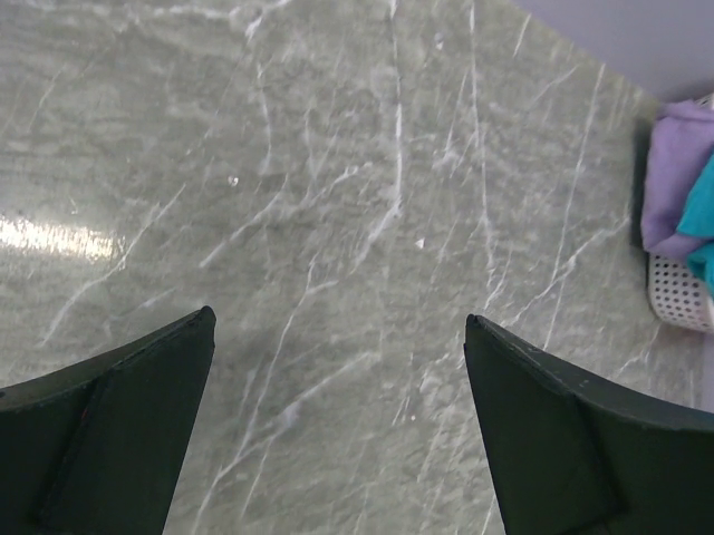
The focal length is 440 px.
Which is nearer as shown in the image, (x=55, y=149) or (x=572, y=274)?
(x=55, y=149)

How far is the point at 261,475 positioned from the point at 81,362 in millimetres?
261

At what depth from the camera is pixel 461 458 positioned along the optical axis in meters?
0.425

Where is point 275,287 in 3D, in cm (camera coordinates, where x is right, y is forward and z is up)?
(-6.1, 33.2, -1.3)

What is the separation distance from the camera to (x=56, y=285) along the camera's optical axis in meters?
0.261

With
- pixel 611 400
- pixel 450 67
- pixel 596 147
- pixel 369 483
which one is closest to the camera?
pixel 611 400

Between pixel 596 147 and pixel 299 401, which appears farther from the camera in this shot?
pixel 596 147

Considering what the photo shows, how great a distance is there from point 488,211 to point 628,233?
0.898 feet

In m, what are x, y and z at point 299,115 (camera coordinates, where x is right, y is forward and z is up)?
(-0.044, 0.345, 0.123)

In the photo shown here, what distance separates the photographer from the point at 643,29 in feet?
1.665

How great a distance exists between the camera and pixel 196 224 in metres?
0.304

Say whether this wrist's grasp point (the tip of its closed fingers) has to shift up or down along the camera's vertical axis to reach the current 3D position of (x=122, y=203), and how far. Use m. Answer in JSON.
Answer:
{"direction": "up", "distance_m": 0.061}

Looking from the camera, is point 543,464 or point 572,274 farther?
point 572,274

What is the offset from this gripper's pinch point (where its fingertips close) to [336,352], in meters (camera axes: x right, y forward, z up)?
(-0.010, 0.208, -0.050)

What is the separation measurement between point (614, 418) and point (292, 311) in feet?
0.944

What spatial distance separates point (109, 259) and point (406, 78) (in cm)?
29.2

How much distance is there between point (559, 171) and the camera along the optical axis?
1.684ft

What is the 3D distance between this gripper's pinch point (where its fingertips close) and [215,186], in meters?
0.202

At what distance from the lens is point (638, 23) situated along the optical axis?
50.0 centimetres

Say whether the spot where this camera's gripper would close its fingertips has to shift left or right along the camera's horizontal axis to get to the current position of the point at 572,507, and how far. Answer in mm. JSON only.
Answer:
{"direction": "right", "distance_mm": 44}

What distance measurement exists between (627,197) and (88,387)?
671mm

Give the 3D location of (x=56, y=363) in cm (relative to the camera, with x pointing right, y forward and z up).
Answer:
(-18.0, 26.0, -5.6)

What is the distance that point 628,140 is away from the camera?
1.950ft

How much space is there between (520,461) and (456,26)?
44.7 cm

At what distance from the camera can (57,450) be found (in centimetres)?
7.2

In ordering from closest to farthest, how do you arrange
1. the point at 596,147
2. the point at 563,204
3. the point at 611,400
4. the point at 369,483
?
the point at 611,400 < the point at 369,483 < the point at 563,204 < the point at 596,147

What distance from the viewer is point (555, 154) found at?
51.0 centimetres
